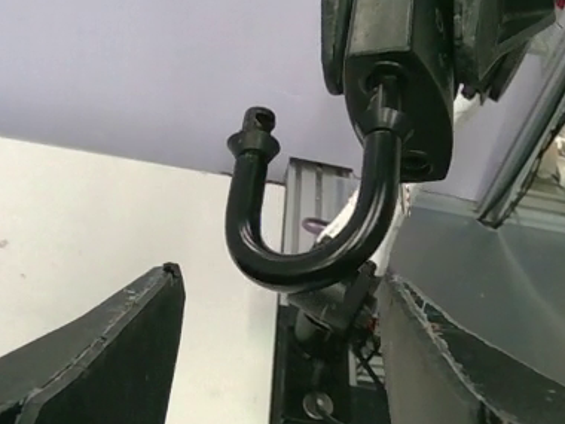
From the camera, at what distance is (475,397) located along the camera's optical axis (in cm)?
7.5

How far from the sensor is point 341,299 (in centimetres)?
61.8

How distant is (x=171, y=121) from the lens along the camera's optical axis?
90.2cm

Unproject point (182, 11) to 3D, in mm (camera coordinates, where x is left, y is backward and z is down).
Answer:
(123, -794, -247)

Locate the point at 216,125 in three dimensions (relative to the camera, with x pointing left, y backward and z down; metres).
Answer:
(0.092, -0.904, -0.120)

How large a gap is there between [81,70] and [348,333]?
492 millimetres

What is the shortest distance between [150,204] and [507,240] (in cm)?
49.7

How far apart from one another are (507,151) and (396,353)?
81.0 centimetres

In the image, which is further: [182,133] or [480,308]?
[182,133]

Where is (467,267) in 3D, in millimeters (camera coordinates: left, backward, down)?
(-248, -855, 74)

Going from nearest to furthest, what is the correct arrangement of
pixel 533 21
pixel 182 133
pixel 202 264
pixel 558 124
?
pixel 533 21, pixel 202 264, pixel 558 124, pixel 182 133

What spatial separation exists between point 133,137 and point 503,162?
0.519 metres

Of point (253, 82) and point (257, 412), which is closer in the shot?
point (257, 412)

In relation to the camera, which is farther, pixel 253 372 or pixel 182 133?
pixel 182 133

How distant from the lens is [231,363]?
682mm

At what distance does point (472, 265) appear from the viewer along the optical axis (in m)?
0.857

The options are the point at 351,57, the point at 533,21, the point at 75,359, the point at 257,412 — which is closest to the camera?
the point at 75,359

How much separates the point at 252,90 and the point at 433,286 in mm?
351

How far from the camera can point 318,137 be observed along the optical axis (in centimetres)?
91.1

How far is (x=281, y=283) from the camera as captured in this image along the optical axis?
0.441ft

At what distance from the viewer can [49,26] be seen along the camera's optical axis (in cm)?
81.6

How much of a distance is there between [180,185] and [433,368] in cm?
78.7

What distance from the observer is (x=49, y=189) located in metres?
0.809
